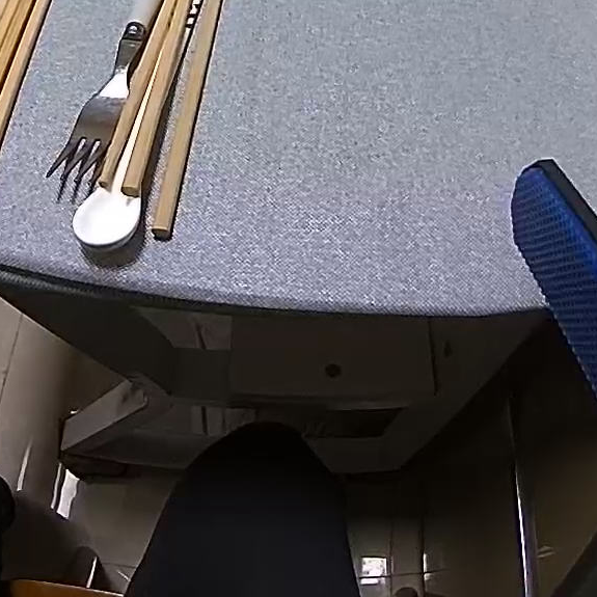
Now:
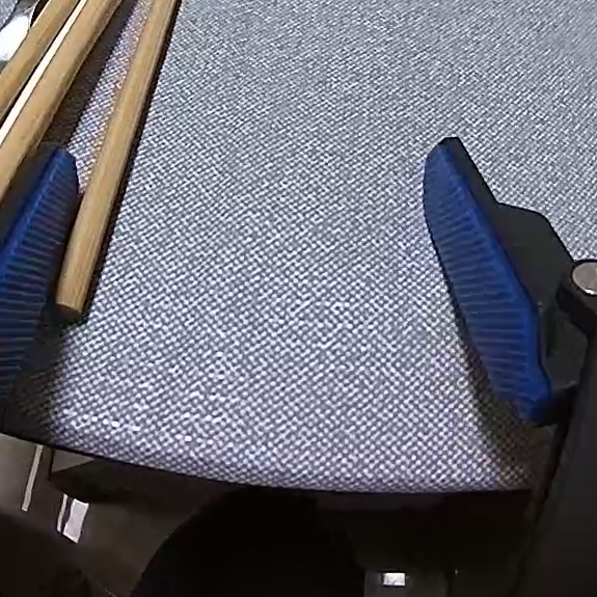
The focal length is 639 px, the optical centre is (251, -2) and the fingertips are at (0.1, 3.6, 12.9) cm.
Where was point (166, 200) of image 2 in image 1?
[220, 173]
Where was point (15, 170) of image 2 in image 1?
[144, 164]
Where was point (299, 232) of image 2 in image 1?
[291, 186]
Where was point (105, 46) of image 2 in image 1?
[171, 91]
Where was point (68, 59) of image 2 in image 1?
[155, 101]
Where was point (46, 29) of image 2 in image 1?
[141, 83]
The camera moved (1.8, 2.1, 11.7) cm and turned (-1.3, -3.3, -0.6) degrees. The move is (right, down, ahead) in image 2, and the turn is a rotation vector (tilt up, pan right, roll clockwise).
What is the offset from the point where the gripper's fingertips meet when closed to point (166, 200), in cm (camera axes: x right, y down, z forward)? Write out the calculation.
Match in image 1: (220, 173)
Lens distortion: small
Without the rotation = (220, 173) rotated by (1.3, 3.3, 0.6) degrees = (255, 157)
Shift in x = 255 − 166 = 89 px
Pixels from centre = 255 − 251 = 4 px
Depth = (focal length × move right − pixels from centre × move ahead) / shift = (639 × 1.8 − 4 × 11.7) / 89 = (1150.2 − 46.8) / 89 = 1103.4 / 89 = 12.4 cm
Right of the camera ≈ -1.7 cm
Down from the camera ≈ 4.1 cm
Offset = (right, down, depth) − fingertips = (-1.7, 4.1, 12.4) − (0.1, 3.6, 12.9) = (-1.8, 0.5, -0.5) cm
Would closing now pinch that exact spot? yes
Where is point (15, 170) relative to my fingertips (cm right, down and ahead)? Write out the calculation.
Match in image 1: (144, 164)
Lens distortion: significant, but it mostly cancels in the depth
Without the rotation = (144, 164) rotated by (1.3, 3.3, 0.6) degrees = (180, 146)
Shift in x = 180 − 15 = 165 px
Pixels from centre = 180 − 251 = -71 px
Depth = (focal length × move right − pixels from centre × move ahead) / shift = (639 × 1.8 − (-71) × 11.7) / 165 = (1150.2 − (-830.7)) / 165 = 1980.9 / 165 = 12.0 cm
Right of the camera ≈ -4.8 cm
Down from the camera ≈ 3.5 cm
Offset = (right, down, depth) − fingertips = (-4.8, 3.5, 12.0) − (0.1, 3.6, 12.9) = (-4.9, -0.1, -0.9) cm
Would closing now pinch that exact spot? maybe
